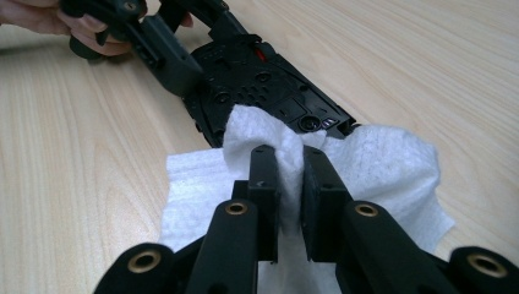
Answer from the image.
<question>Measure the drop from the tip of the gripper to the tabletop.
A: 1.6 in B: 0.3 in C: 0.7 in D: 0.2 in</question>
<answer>A</answer>
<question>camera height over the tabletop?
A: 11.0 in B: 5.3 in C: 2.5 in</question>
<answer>B</answer>
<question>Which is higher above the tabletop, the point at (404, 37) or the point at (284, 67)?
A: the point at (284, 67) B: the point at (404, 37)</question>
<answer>A</answer>
